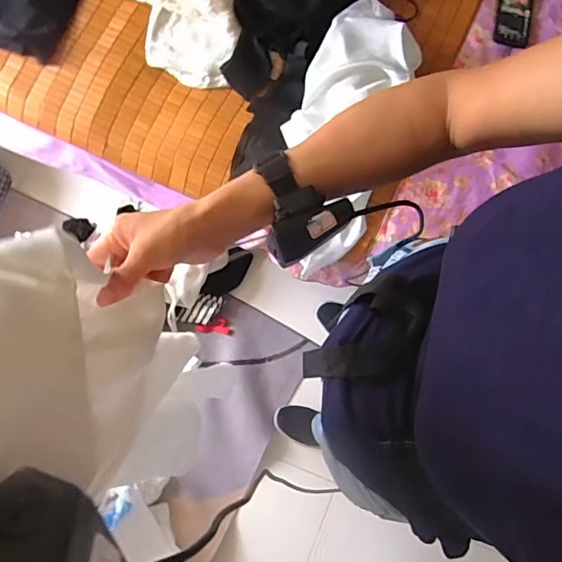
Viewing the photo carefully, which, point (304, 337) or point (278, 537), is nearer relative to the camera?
point (278, 537)

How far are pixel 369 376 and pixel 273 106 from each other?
2.507 feet

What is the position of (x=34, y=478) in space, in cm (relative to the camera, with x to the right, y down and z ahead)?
(-5.9, 4.8, 12.2)

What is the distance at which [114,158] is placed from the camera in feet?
3.56

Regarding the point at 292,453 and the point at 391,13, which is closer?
the point at 391,13

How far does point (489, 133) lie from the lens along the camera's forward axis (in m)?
0.32

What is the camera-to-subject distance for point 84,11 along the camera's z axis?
1108 millimetres

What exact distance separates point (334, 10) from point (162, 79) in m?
0.40

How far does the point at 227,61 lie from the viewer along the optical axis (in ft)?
3.46

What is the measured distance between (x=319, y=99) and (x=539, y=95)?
81.9cm

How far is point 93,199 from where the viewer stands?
153.3 cm

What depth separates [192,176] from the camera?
3.478ft

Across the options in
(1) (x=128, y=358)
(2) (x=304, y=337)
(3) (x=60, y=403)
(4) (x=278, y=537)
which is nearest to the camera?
(3) (x=60, y=403)

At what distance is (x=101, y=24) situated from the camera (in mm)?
1094

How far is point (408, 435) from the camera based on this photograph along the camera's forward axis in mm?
385

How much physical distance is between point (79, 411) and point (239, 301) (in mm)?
1251

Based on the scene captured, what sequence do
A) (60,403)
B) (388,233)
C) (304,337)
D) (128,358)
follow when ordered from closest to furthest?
1. (60,403)
2. (128,358)
3. (388,233)
4. (304,337)

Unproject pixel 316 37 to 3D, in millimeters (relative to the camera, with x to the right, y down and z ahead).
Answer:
(81, -523, 1032)

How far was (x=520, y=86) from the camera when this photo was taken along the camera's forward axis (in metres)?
0.29

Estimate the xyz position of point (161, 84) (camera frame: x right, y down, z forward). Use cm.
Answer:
(-25.6, -43.1, 108.6)

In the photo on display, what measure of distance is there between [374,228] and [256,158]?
11.33 inches

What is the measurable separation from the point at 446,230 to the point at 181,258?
0.74 metres

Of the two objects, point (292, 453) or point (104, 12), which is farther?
point (292, 453)
